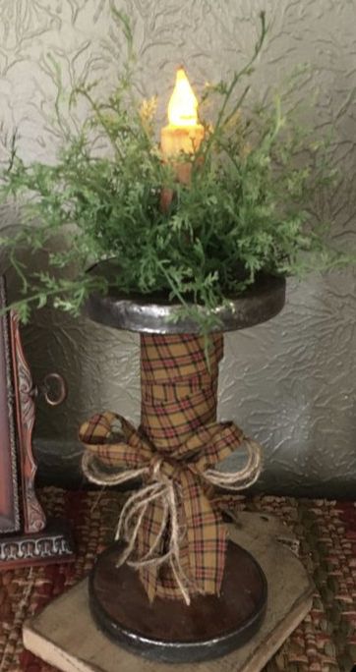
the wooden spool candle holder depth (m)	0.708
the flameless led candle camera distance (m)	0.597
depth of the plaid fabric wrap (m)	0.657
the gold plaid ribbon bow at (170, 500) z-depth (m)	0.658
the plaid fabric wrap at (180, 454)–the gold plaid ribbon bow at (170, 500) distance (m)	0.027
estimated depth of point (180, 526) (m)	0.669
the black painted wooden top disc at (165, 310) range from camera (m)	0.586
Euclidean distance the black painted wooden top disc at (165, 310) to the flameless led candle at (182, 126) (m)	0.095
